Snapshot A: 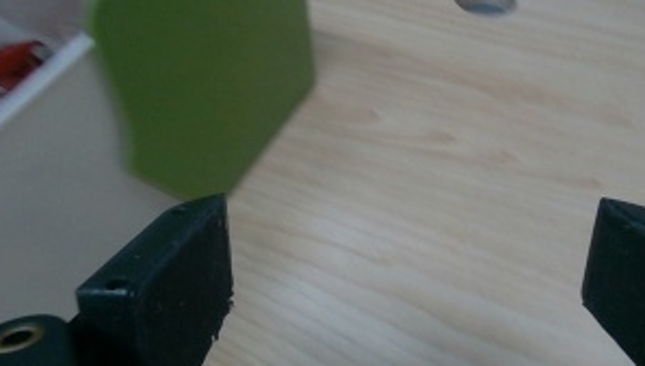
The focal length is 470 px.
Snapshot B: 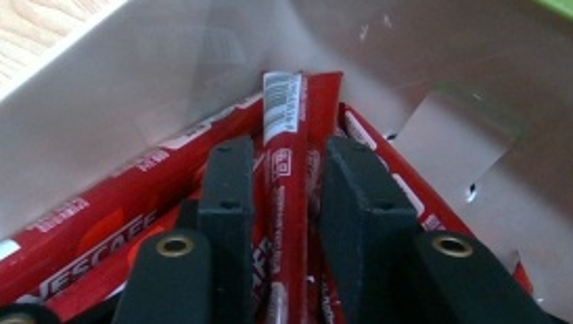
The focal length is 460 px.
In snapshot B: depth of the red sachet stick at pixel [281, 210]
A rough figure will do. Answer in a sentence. That's 92 mm.
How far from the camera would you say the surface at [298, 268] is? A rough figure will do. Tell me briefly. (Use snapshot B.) 84 mm or so.
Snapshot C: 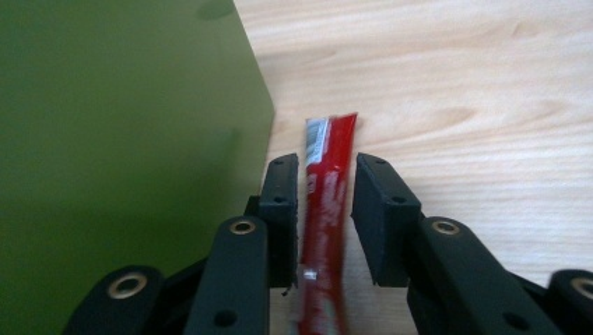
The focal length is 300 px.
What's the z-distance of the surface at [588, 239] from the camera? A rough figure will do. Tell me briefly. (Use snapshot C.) Looks like 101 mm.
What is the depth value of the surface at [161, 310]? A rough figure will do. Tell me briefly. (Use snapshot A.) Roughly 69 mm.
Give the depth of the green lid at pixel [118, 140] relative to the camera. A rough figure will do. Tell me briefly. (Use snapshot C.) Looks like 63 mm.
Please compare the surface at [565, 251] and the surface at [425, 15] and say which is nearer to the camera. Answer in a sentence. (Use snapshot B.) The surface at [425, 15] is closer to the camera.
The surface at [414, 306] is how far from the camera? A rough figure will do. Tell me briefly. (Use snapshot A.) Roughly 211 mm.
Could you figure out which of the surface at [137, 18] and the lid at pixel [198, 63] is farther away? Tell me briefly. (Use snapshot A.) The lid at pixel [198, 63], I'd say.
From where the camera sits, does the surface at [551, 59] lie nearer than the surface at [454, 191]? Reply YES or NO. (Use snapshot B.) YES
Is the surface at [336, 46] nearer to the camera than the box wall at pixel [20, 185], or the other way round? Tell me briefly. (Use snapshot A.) The box wall at pixel [20, 185].
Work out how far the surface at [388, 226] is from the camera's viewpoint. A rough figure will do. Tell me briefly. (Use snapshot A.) Estimated at 241 mm.
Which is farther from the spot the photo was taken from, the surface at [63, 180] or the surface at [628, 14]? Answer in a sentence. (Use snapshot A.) The surface at [628, 14] is the more distant one.
